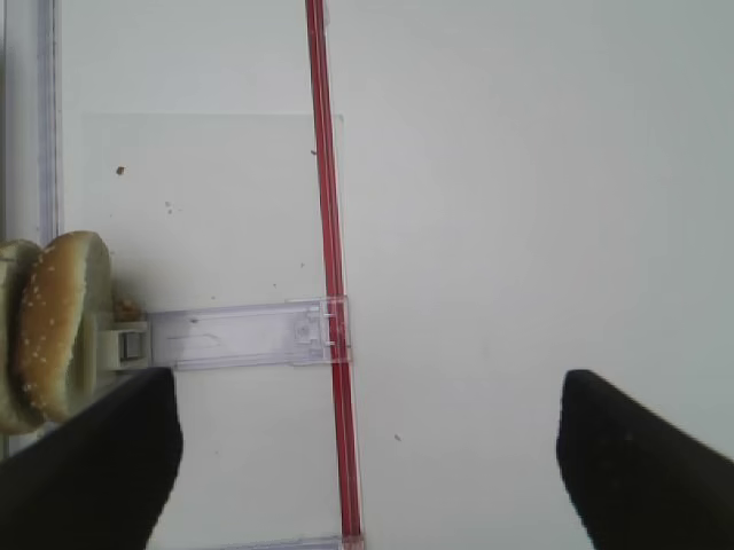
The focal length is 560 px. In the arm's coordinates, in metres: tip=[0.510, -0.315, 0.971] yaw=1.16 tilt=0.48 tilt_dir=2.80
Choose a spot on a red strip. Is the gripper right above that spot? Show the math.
Red strip: at (334, 345)
Spot straight below the gripper: (378, 348)
Error right in the image ≈ -0.025 m
Error up in the image ≈ 0.001 m
Image right, in the arm's axes = (cos(yaw), sin(yaw)) = (cos(1.16), sin(1.16)) = (0.399, 0.917)
Image up, in the arm's axes = (-sin(yaw), cos(yaw)) = (-0.917, 0.399)
Move = error right × image right + error up × image up = -0.025 × (0.399, 0.917) + 0.001 × (-0.917, 0.399) = (-0.011, -0.023) m
Target = tip + move = (0.510, -0.315) + (-0.011, -0.023) = (0.499, -0.338) m
Distance to move = √((-0.011)² + (-0.023)²) = 0.025 m
Lined up (within 0.02 m)? 0.025 ≥ 0.02, so no
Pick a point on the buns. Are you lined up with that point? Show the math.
Buns: at (57, 322)
Spot straight below the gripper: (378, 348)
Error right in the image ≈ -0.135 m
Error up in the image ≈ 0.015 m
Image right, in the arm's axes = (cos(yaw), sin(yaw)) = (cos(1.16), sin(1.16)) = (0.399, 0.917)
Image up, in the arm's axes = (-sin(yaw), cos(yaw)) = (-0.917, 0.399)
Move = error right × image right + error up × image up = -0.135 × (0.399, 0.917) + 0.015 × (-0.917, 0.399) = (-0.068, -0.118) m
Target = tip + move = (0.510, -0.315) + (-0.068, -0.118) = (0.442, -0.433) m
Distance to move = √((-0.068)² + (-0.118)²) = 0.136 m
Lined up (within 0.02 m)? 0.136 ≥ 0.02, so no
